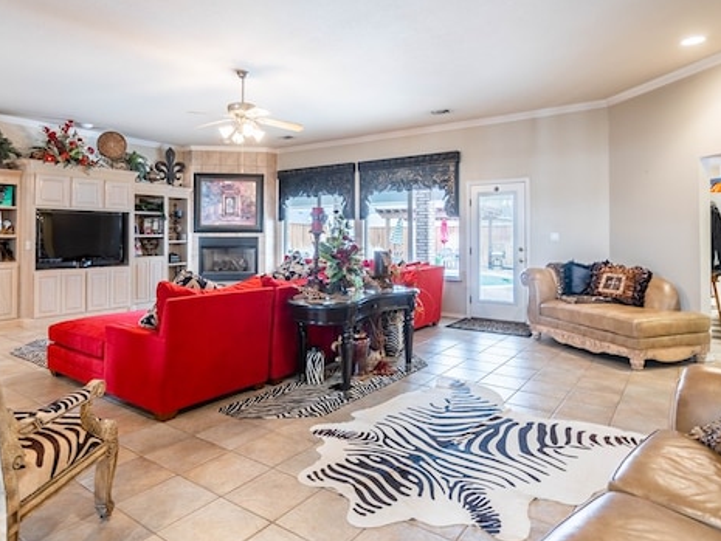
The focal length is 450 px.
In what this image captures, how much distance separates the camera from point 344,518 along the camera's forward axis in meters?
2.04

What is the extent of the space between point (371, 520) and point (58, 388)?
301cm

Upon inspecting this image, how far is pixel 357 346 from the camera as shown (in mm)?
3996

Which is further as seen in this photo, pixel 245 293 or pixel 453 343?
pixel 453 343

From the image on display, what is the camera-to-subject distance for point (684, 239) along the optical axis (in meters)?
4.99

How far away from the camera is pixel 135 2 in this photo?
10.5 ft

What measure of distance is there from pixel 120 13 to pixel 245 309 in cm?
245

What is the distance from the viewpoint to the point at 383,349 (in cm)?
452

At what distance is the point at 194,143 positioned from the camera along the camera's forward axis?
26.6 feet

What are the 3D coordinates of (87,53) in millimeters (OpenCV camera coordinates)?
(-2549, -2025, 4101)

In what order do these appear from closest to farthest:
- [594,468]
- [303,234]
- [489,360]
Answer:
1. [594,468]
2. [489,360]
3. [303,234]

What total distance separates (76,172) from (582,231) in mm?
7074

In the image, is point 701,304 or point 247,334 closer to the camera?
point 247,334

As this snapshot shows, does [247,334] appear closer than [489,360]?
Yes

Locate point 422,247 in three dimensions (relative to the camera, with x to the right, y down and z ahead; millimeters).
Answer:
(997, -381, 7411)

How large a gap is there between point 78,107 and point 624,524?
23.0 feet

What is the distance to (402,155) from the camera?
7374 mm

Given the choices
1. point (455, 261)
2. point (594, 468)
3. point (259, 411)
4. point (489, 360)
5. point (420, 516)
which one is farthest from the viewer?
point (455, 261)

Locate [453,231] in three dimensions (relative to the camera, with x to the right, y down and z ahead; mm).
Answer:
(1436, -605, 7102)

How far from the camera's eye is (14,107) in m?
5.80

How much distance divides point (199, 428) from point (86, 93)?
4520 millimetres

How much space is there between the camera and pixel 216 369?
327 cm

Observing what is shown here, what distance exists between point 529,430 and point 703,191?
3547 millimetres
